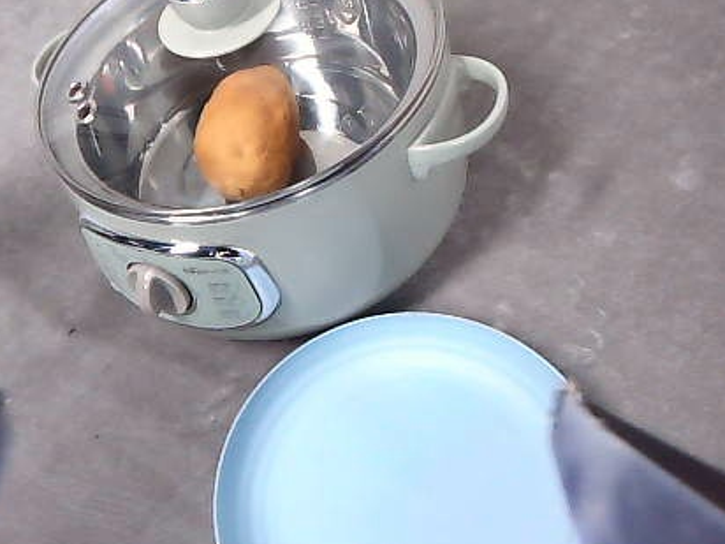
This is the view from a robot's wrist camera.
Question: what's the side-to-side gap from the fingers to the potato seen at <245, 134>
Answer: 0.02 meters to the left, approximately.

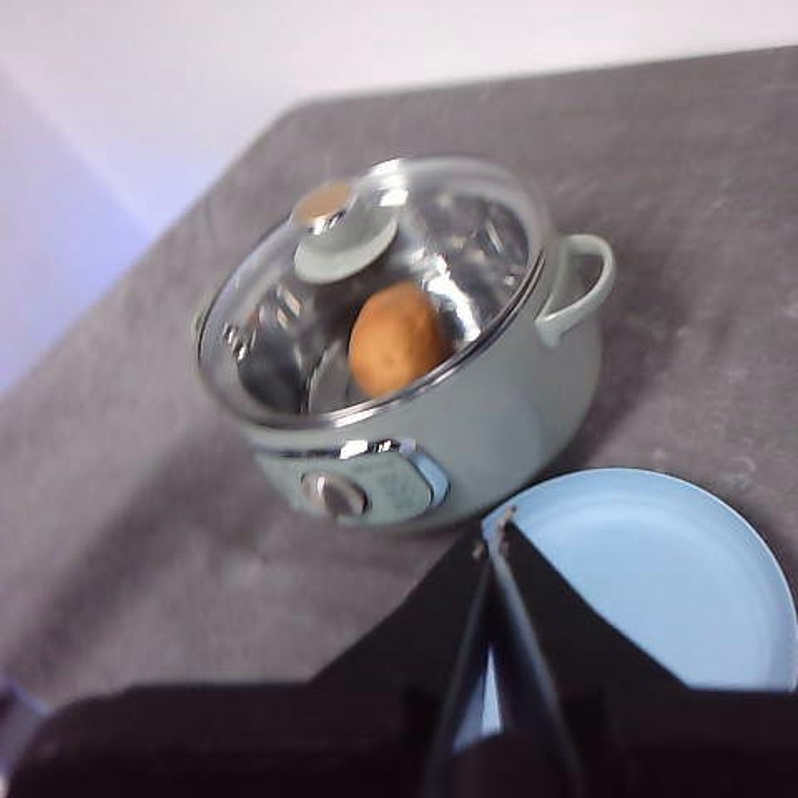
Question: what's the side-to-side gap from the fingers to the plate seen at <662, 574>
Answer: 0.10 meters to the right, approximately.

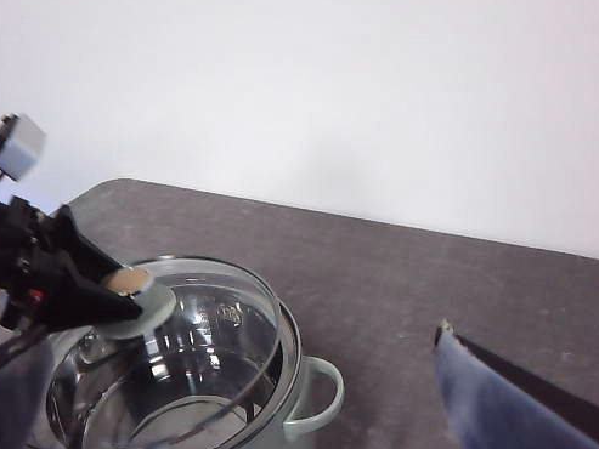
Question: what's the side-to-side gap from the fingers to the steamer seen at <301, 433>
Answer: 0.04 meters to the right, approximately.

